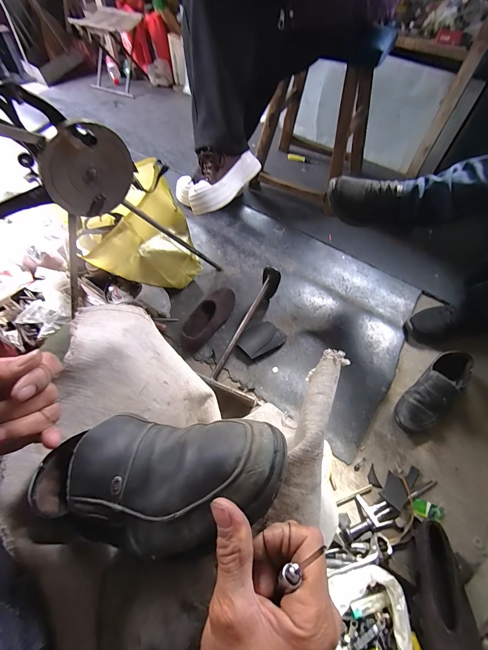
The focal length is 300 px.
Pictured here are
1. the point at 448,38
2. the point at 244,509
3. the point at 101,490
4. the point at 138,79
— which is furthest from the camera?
the point at 138,79

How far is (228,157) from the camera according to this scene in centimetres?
78.6

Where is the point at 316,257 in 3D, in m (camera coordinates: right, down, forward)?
(0.237, -0.221, 0.986)

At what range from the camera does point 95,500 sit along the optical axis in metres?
0.232

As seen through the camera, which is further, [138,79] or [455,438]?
[138,79]

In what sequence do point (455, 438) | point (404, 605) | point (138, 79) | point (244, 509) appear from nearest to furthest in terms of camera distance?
point (244, 509)
point (404, 605)
point (455, 438)
point (138, 79)

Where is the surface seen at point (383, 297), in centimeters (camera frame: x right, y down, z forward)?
(42.3, -8.3, 91.6)

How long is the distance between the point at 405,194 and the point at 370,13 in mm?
433

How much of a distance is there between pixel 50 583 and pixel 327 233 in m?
1.035

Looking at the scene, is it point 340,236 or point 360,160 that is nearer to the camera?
point 340,236

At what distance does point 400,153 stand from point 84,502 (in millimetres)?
1398

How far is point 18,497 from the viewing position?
12.06 inches

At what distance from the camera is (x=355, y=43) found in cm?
75.6

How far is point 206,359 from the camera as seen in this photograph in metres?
0.808

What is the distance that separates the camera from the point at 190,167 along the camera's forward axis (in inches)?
46.81

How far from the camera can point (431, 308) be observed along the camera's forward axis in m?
0.868

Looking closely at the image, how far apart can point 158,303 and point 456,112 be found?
3.631 ft

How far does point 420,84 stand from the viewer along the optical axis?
3.276 feet

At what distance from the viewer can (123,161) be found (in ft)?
1.827

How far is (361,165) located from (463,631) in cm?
131.0

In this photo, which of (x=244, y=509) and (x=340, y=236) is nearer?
(x=244, y=509)

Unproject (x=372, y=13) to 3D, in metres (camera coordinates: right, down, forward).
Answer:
(0.297, -0.722, 0.698)

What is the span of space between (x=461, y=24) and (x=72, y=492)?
4.661 feet
